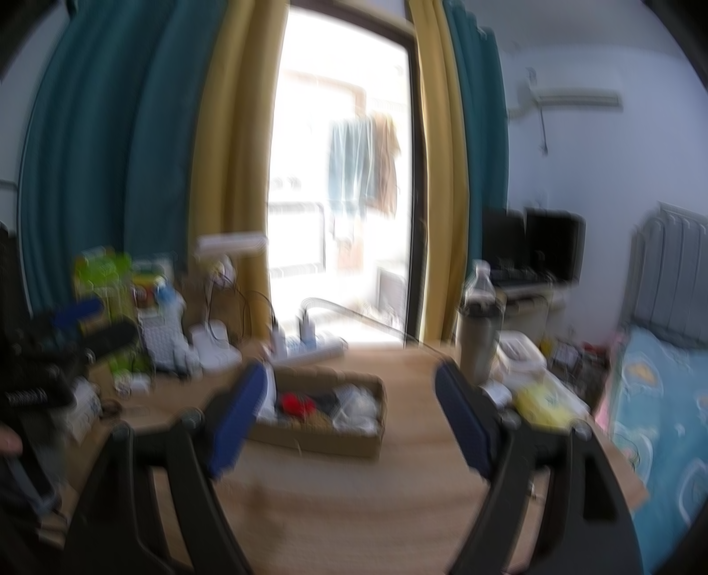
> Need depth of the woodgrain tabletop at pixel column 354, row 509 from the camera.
0.8 ft
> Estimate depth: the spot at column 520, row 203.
5.7 ft
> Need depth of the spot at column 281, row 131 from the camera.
5.8 ft
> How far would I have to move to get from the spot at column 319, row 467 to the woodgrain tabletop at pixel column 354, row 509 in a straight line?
0.3 ft
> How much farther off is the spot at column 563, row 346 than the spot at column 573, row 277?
0.7 ft
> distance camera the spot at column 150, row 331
1.6 ft
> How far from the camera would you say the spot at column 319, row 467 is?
1.0 ft
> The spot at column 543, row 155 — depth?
5.1 ft
